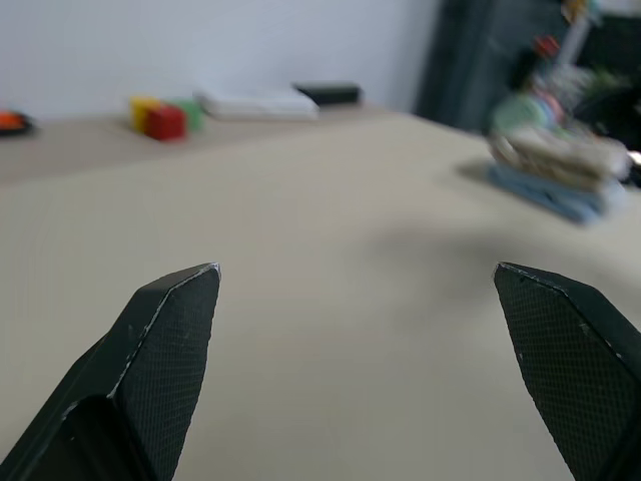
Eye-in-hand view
- Who is nearer to the camera, point [554, 326] or point [548, 202]?
- Point [554, 326]
- What's the z-distance of point [596, 209] from the camera?
- ~49.5cm
- Is point [332, 107] nearer to the camera than point [99, 356], or the other way round?
- Point [99, 356]
